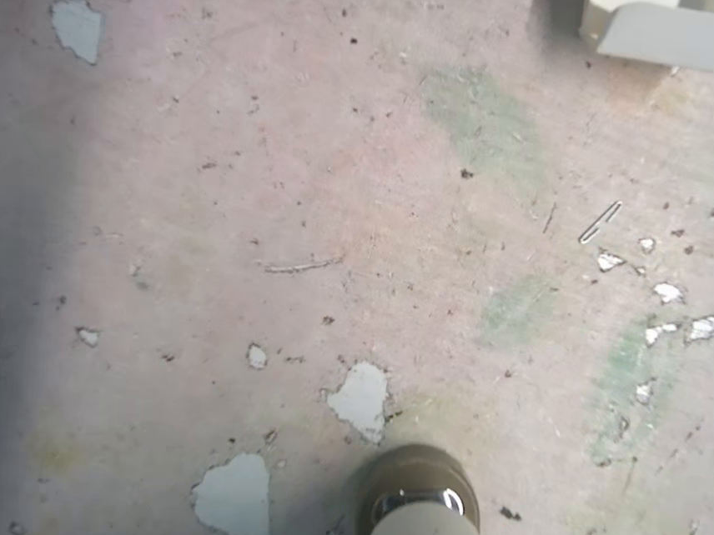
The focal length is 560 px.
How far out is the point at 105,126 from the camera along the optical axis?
126 millimetres

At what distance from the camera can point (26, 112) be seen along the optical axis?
0.126 meters

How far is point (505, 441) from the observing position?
0.416ft

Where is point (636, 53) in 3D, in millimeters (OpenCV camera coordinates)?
(56, -40, 106)

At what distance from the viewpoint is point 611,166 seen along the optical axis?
122mm

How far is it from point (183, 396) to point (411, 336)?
5.1 cm

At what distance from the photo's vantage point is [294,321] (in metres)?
0.127

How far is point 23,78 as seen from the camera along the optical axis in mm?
126

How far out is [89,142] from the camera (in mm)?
126

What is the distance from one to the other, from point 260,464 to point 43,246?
0.063m

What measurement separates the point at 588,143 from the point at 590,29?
2.2 centimetres

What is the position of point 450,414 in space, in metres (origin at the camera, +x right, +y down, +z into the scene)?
(0.022, 0.032, 0.127)

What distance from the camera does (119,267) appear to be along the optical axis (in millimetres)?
128

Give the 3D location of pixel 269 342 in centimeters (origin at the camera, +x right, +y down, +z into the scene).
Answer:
(-1.9, 1.6, 12.7)

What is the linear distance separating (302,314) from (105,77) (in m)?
0.062

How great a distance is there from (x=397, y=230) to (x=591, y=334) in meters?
0.050

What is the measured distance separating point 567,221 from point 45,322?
0.115 m

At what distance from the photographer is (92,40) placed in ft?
0.409
